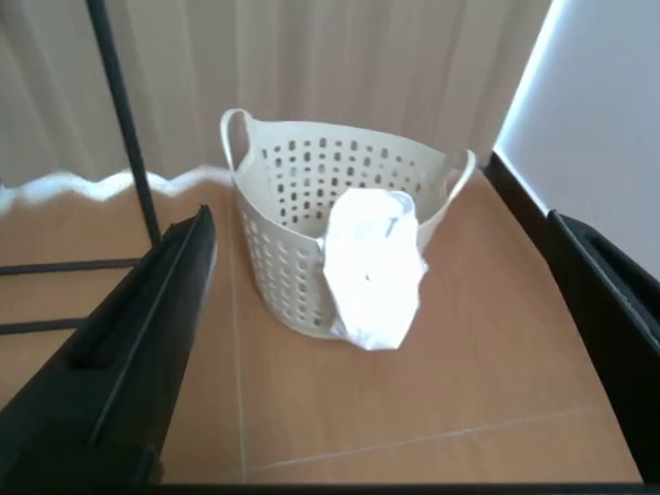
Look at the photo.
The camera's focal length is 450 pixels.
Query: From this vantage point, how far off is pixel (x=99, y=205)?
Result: ~47.4 inches
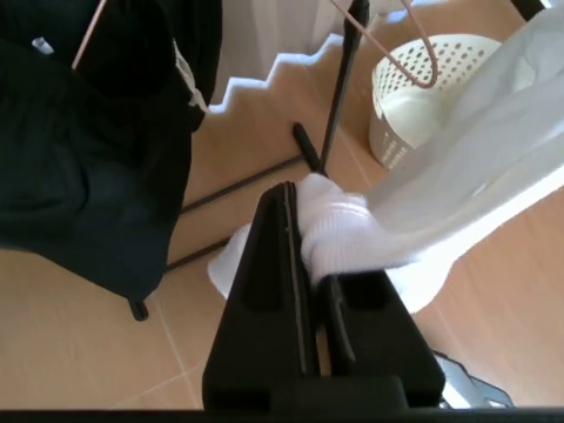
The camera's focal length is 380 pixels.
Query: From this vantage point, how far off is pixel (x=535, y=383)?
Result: ~47.6 inches
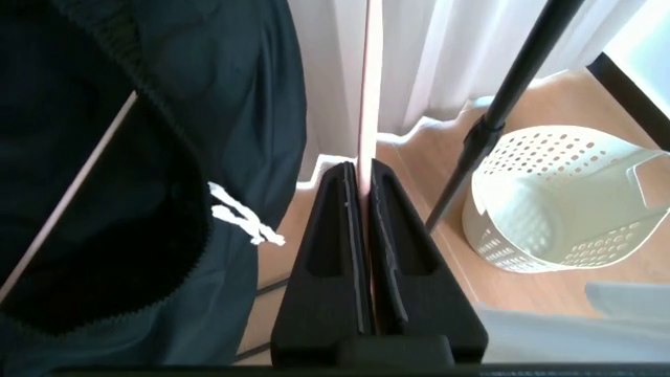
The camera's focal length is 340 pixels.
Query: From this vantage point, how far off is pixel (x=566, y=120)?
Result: ~50.7 inches
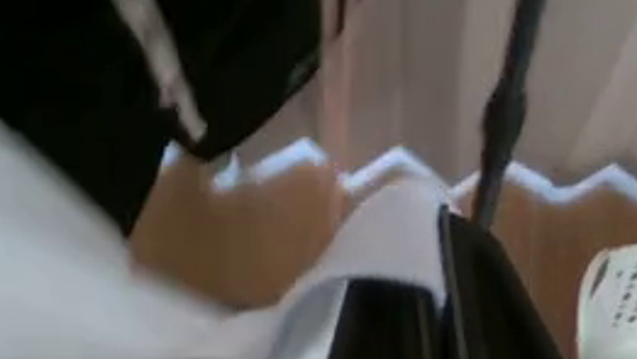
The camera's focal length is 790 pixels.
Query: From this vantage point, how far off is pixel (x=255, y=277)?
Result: ~57.3 inches
